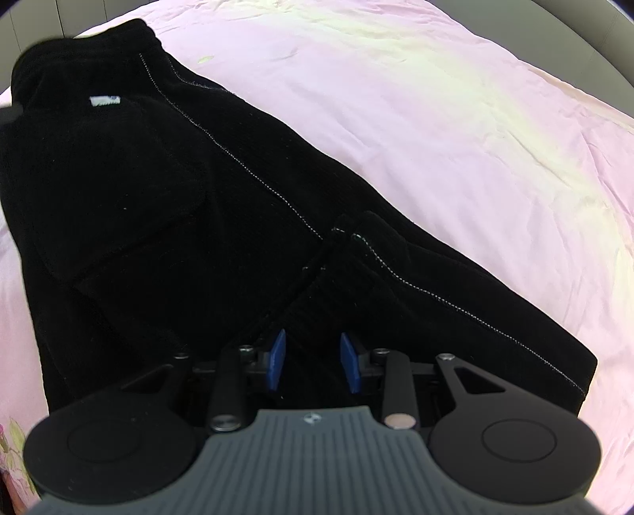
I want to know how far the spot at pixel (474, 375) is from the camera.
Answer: ~73mm
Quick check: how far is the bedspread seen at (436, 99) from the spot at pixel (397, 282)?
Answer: ~312mm
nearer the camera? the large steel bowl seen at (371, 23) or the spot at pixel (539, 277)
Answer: not found
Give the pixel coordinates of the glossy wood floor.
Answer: no glossy wood floor in this image
